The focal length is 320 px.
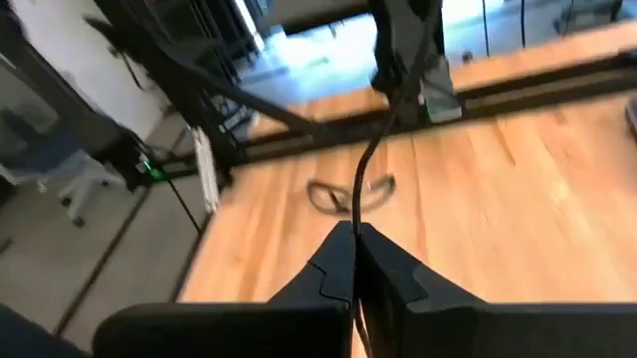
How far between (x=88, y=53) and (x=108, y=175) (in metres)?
0.899

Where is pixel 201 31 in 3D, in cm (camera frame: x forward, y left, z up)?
(247.3, 95.1, 115.2)

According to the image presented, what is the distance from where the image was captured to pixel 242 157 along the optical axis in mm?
647

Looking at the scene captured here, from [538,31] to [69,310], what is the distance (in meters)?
3.075

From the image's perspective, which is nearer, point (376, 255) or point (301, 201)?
point (376, 255)

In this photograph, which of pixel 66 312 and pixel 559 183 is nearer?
pixel 559 183

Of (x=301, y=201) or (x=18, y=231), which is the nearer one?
(x=301, y=201)

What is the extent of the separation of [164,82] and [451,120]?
0.476m

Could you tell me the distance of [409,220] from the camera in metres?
0.435

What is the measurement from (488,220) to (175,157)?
65.9 centimetres

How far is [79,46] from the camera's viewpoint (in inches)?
87.88

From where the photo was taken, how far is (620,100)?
0.452 m

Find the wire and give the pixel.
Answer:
[355, 215]

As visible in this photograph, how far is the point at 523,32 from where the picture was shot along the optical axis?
2018 millimetres

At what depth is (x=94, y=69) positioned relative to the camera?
7.633 feet

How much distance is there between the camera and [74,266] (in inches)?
71.85

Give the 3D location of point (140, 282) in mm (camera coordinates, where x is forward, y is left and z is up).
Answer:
(1565, 900, -506)

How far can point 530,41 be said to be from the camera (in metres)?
1.934
